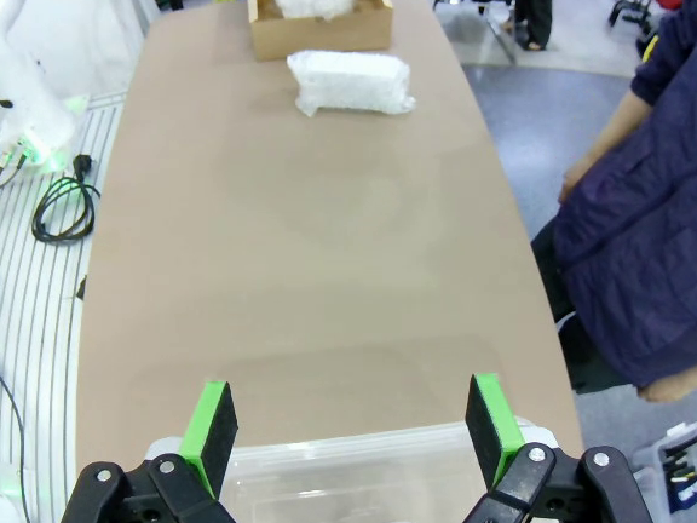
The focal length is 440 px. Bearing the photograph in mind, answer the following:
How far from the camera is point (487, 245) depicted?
1.814 ft

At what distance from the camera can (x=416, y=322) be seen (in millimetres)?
505

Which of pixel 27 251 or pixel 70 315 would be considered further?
pixel 27 251

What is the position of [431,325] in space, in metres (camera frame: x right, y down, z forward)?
(0.096, 0.074, 0.504)

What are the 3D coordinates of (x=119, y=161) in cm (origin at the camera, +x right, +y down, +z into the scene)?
(-35.9, -15.7, 61.7)

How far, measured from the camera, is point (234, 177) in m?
0.598

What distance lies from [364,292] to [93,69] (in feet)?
6.261

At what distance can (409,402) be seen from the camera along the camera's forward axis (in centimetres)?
46.2

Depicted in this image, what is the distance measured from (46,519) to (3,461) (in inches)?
5.00

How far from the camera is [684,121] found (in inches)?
15.46

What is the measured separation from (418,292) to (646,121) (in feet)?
1.266

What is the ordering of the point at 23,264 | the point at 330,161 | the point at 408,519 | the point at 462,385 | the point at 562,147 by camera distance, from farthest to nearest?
the point at 562,147, the point at 23,264, the point at 330,161, the point at 462,385, the point at 408,519

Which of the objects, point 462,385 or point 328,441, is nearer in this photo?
point 328,441

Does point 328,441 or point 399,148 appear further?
point 399,148

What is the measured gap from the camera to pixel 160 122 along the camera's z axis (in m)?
0.653

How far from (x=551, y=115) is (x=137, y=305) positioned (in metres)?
2.073

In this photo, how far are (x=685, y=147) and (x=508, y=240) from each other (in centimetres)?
26.5

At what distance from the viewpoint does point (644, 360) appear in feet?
1.768

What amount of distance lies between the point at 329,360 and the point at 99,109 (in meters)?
0.811

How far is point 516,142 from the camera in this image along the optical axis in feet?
6.067

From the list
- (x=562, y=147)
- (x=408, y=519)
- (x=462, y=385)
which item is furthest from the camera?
(x=562, y=147)

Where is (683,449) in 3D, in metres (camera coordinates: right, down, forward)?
(1.186, 0.662, 1.134)

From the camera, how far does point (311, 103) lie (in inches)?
25.07
